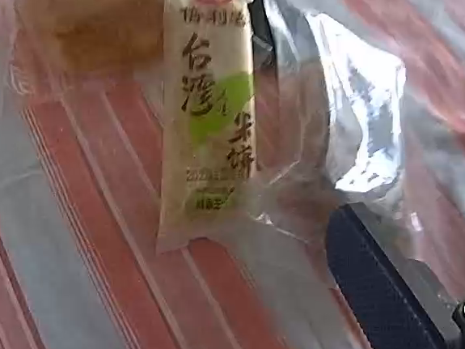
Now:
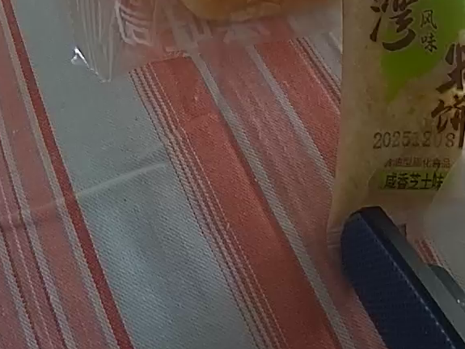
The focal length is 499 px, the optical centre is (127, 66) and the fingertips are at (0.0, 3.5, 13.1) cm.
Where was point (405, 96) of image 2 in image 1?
[207, 145]
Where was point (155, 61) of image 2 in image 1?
[36, 104]
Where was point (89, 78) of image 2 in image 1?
out of view
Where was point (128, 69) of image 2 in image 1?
[18, 110]
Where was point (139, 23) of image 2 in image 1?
[26, 79]
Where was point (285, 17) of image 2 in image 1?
[126, 72]
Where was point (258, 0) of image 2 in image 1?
[106, 62]
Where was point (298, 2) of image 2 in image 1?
[135, 62]
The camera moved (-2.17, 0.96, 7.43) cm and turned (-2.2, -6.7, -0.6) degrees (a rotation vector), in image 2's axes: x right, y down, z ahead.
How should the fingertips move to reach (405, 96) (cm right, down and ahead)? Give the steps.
Match in image 1: (207, 145)
Lens distortion: too large to triangulate
Estimated depth ≈ 9.9 cm
Right of the camera ≈ 6.2 cm
Down from the camera ≈ 0.7 cm
Offset = (right, down, depth) - fingertips = (6.2, 0.7, 9.9) - (0.0, 3.5, 13.1) = (6.2, -2.8, -3.2) cm
Between the fingers? no
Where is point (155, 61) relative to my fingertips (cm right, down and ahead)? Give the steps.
Match in image 1: (36, 104)
Lens distortion: small
Corrected for the turn = (36, 104) rotated by (2.2, 6.7, 0.6) degrees = (95, 84)
Shift in x = 95 - 155 = -60 px
Pixels from centre = 95 - 127 = -32 px
Depth = (focal length × move right - pixels from centre × move ahead) / shift = (499 × (-2.17) - (-32) × 7.43) / (-60) = (-1082.83 - (-237.76)) / (-60) = -845.07 / (-60) = 14.1 cm
Right of the camera = (x - centre x) × depth / focal length = (155 - 127) × 14.1 / 499 = 0.8 cm
Down from the camera = (y - centre y) × depth / focal length = (61 - 66) × 14.1 / 499 = -0.1 cm
Offset = (right, down, depth) - fingertips = (0.8, -0.1, 14.1) - (0.0, 3.5, 13.1) = (0.8, -3.6, 1.0) cm
Between the fingers? no
